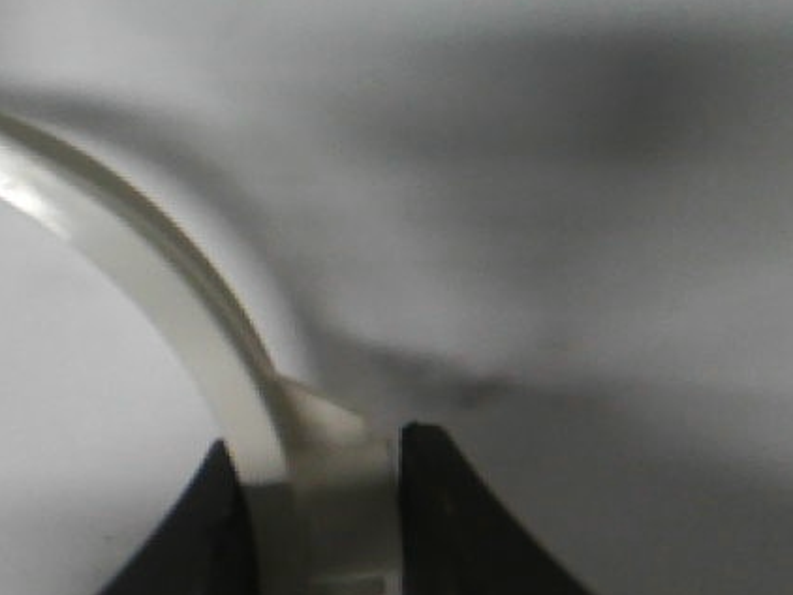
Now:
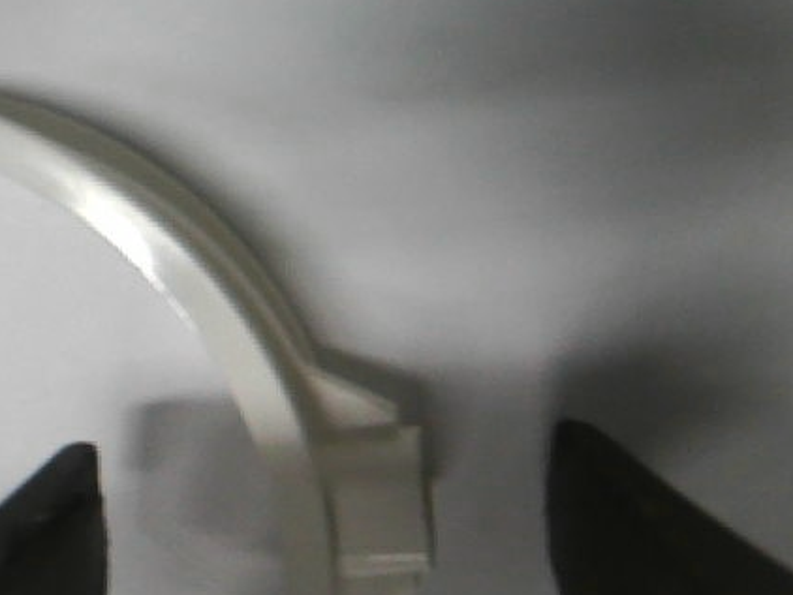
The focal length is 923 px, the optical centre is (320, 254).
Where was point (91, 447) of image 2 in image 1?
on the gripper
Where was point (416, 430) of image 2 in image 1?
moved
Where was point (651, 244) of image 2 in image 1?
[422, 334]
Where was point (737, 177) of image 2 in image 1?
[496, 290]
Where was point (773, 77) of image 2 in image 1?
[533, 216]
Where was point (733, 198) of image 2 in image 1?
[491, 307]
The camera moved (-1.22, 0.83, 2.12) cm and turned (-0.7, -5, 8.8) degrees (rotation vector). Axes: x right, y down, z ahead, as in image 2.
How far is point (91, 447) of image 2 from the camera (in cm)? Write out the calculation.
Match in image 1: it moves with the camera, so can't triangulate
Depth by eye: about 11.3 cm
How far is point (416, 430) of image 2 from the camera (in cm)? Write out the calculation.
Match in image 1: it moved, so can't triangulate
Depth by eye: about 11.5 cm
